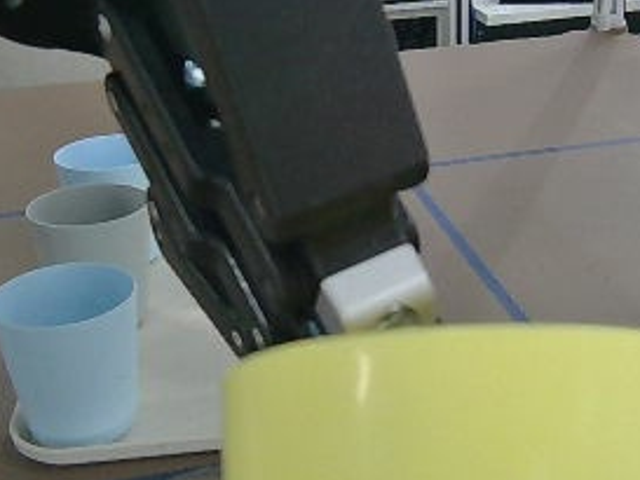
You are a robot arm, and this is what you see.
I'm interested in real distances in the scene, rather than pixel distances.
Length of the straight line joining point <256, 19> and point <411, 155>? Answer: I get 0.038 m.
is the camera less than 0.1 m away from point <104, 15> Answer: no
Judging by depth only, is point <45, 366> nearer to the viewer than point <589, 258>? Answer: yes
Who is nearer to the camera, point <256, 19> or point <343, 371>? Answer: The closer one is point <343, 371>.
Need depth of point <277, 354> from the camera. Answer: It's 0.128 m away.
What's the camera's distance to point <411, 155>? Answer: Roughly 0.203 m from the viewpoint.
